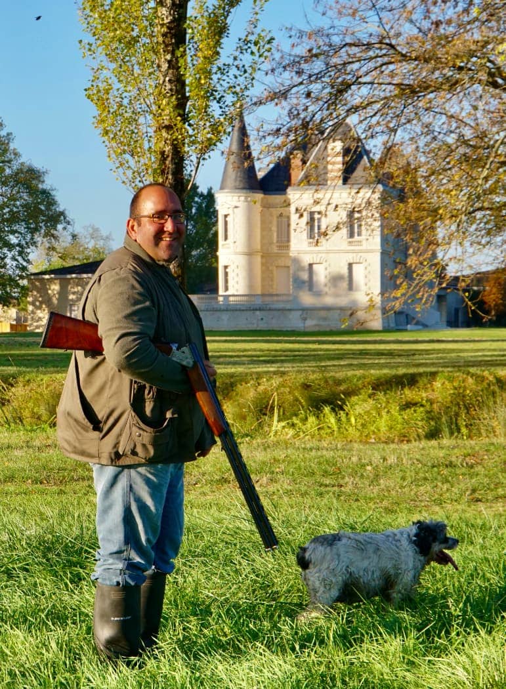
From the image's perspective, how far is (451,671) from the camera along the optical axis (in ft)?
12.1

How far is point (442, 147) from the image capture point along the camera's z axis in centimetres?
1104

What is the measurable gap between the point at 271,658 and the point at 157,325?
1.58m

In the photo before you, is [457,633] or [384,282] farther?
[384,282]

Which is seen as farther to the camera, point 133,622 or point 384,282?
point 384,282

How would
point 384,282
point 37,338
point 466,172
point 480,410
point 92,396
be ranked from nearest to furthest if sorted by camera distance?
point 92,396, point 466,172, point 480,410, point 37,338, point 384,282

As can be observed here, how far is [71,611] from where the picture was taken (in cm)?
487

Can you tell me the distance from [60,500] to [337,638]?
484 centimetres

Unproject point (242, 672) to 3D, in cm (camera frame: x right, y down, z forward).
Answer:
(-4, 141, 375)

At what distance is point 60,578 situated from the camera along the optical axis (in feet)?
17.7

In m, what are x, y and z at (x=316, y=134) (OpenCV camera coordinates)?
(0.83, -2.74, 11.42)

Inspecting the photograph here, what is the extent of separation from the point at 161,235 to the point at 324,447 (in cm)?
798

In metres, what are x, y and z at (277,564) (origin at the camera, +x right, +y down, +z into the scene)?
(0.15, 1.36, 5.39)

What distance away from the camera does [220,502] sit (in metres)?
8.13

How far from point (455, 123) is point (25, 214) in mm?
49185

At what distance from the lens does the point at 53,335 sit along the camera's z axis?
3.90 metres

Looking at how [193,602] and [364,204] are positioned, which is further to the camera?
[364,204]

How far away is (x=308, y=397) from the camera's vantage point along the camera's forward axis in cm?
1382

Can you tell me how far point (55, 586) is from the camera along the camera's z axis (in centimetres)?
521

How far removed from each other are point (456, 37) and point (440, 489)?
5.34 meters

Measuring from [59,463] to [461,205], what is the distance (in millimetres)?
5729

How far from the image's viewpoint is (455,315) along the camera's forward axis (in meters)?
74.0

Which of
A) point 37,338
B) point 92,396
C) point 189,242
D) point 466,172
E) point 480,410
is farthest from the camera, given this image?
point 189,242
